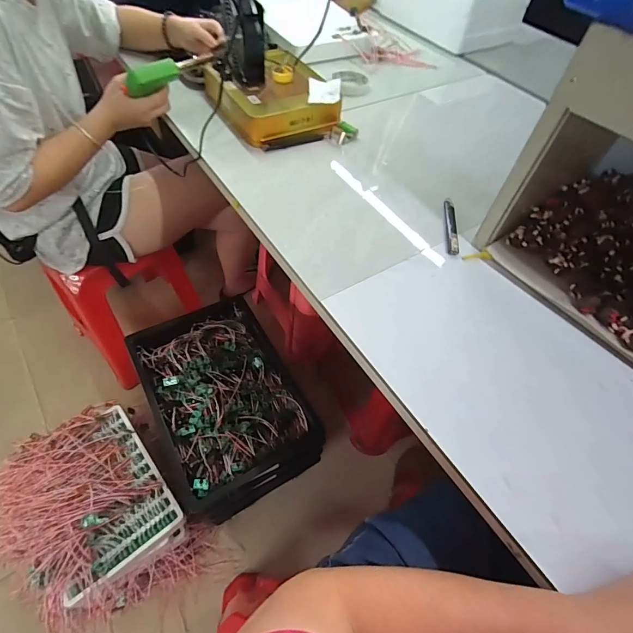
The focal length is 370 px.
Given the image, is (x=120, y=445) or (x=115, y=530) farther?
(x=120, y=445)

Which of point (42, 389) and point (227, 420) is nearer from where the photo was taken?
point (227, 420)

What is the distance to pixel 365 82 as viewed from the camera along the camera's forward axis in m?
0.82

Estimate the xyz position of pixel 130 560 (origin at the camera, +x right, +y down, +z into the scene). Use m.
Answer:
(-0.388, 0.509, 0.769)

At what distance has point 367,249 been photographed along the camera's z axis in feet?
1.81

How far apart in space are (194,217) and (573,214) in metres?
0.80

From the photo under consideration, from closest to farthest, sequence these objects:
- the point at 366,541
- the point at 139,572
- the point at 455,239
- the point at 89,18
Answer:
the point at 366,541 → the point at 455,239 → the point at 89,18 → the point at 139,572

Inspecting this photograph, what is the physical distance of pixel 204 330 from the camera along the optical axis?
3.136ft

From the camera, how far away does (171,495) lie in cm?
83.1

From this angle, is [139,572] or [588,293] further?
[139,572]

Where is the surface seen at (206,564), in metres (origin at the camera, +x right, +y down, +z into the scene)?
(-0.272, 0.610, 0.910)

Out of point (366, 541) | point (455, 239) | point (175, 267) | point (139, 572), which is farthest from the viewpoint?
point (175, 267)

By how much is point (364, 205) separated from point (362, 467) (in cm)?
81.2

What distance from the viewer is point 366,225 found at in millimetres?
575

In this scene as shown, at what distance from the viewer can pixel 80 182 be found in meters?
0.74

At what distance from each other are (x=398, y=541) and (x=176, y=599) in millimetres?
717

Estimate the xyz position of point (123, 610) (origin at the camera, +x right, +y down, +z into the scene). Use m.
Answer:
(-0.445, 0.677, 0.850)

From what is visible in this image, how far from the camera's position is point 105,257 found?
833 mm

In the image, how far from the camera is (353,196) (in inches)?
23.50

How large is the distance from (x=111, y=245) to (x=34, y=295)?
2.514 feet

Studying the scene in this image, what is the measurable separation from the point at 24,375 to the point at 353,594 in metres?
1.26

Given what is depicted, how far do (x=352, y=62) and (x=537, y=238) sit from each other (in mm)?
681

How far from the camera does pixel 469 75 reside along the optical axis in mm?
895
